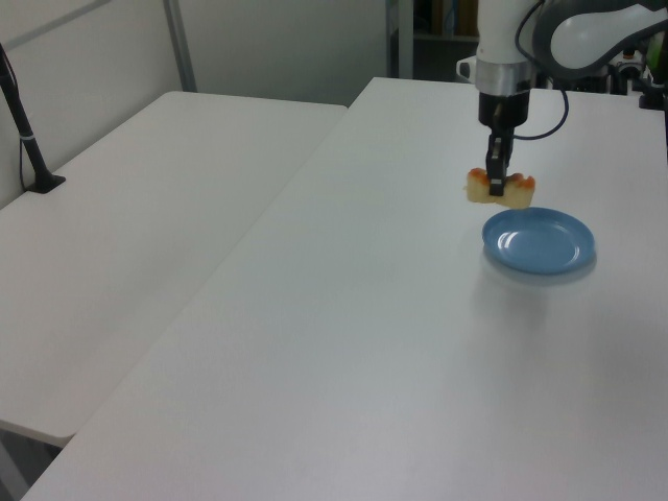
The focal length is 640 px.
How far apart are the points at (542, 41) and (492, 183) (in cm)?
28.7
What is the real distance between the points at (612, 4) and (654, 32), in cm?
6.3
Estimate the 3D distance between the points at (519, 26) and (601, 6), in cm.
12.6
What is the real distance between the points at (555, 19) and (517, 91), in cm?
15.0
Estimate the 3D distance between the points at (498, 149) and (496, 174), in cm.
5.0
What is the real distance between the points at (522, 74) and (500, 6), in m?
0.102
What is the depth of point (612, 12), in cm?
75.8
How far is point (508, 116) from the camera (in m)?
0.947
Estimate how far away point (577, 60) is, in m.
0.785
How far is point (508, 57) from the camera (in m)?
0.892
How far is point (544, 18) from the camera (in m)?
0.793
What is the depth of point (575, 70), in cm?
79.8
